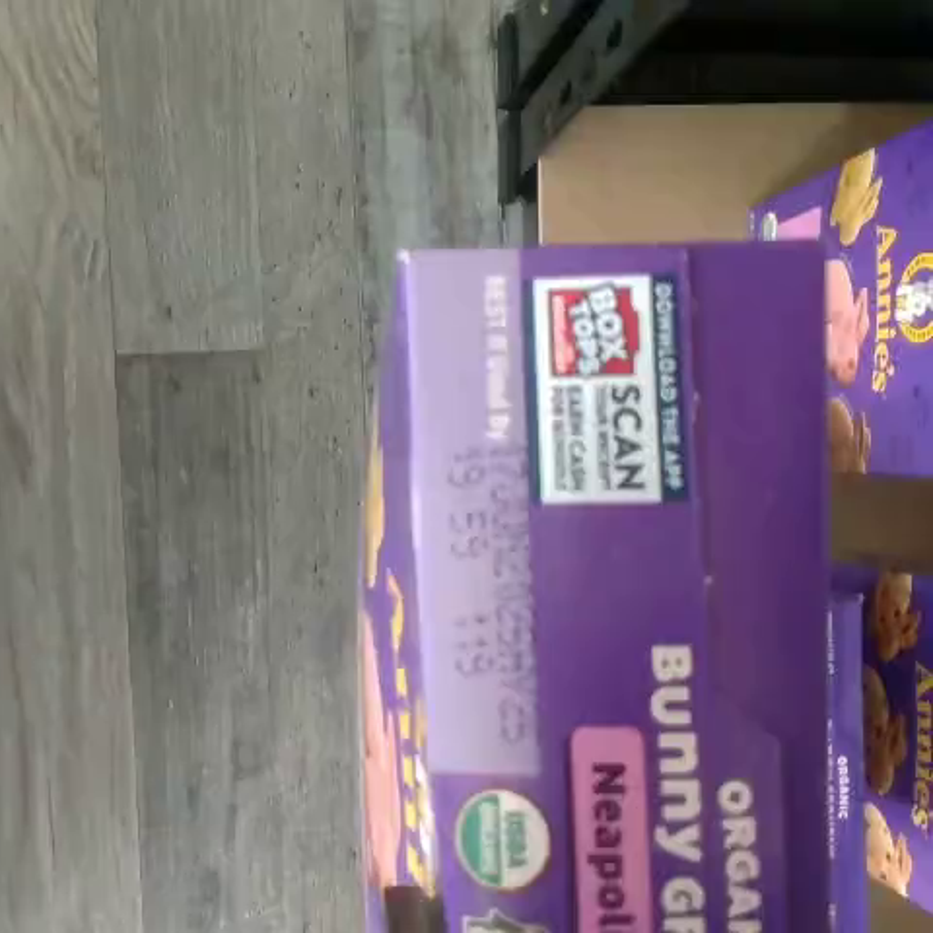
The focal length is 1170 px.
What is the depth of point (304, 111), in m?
0.68
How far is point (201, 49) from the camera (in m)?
0.67
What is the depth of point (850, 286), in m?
0.50
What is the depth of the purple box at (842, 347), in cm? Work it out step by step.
Actual size ≈ 13.2 cm
Opposite edges: (842, 166), (842, 469)
Size in the image = 469 - 166 = 303 px
Distance = focal length * actual size / size in the image = 1170 * 13.2 / 303 = 51.0 cm
